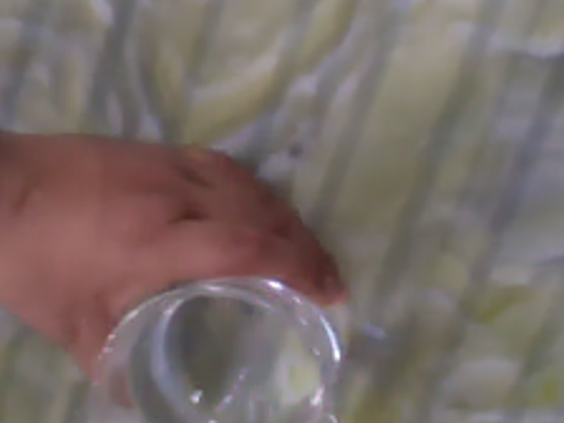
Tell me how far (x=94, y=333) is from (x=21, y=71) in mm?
155

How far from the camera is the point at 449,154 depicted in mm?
531

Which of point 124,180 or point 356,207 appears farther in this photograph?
point 356,207

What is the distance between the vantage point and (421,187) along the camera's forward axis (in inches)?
21.04

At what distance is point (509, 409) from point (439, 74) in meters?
0.163

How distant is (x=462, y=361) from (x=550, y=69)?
0.467 feet

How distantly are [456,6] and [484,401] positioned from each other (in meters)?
0.186

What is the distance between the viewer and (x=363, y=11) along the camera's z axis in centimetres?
52.9

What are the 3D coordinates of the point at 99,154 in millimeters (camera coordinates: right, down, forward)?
(-76, -23, 475)

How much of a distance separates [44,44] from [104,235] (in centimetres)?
13.7

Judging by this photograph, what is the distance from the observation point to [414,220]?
53.6 centimetres

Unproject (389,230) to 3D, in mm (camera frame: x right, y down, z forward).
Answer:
(51, 9, 538)

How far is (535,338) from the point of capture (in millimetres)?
536

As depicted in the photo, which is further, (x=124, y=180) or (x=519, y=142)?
(x=519, y=142)

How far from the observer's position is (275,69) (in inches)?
21.12

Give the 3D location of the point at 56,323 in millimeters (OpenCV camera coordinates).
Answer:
(-94, 47, 471)

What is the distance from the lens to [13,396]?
1.873ft

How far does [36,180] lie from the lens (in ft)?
1.529

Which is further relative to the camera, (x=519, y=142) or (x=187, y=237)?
(x=519, y=142)

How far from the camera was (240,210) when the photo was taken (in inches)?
18.94

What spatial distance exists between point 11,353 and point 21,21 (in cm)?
16.3
